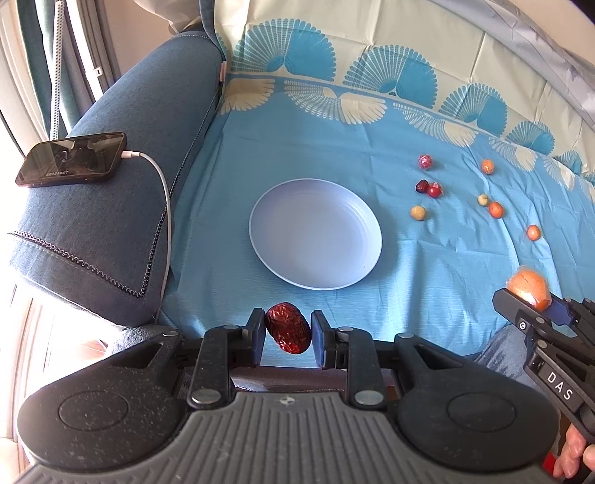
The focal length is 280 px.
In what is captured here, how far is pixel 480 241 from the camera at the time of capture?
458 millimetres

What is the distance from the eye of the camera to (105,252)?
0.25m

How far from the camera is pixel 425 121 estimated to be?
2.113ft

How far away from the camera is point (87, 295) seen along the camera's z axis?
0.22 meters

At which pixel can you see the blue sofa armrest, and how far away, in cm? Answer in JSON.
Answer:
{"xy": [123, 179], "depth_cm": 27.9}

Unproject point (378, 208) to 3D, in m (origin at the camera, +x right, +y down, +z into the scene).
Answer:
(0.159, -0.073, 0.477)

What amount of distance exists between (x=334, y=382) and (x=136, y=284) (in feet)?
0.92

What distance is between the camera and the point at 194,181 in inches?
17.86

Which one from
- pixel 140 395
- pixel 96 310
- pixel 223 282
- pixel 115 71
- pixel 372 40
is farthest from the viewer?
pixel 115 71

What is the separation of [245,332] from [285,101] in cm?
65.4

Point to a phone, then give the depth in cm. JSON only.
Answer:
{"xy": [71, 159], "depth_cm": 24.8}

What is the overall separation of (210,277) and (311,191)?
21.8 cm

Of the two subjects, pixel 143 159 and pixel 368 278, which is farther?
pixel 368 278

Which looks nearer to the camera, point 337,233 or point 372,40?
point 337,233

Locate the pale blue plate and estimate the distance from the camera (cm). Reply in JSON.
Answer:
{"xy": [316, 276], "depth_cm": 38.8}

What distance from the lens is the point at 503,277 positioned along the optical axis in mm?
415

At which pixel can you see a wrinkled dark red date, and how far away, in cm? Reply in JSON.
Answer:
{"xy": [289, 328], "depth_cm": 13.4}

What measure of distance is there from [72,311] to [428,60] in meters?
0.91

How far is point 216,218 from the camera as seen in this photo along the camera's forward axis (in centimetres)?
41.3

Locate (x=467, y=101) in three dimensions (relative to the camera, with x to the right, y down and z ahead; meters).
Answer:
(0.537, -0.446, 0.621)

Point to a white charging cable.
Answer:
[167,193]

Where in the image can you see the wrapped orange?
[528, 284]

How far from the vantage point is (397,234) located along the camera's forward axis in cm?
44.4
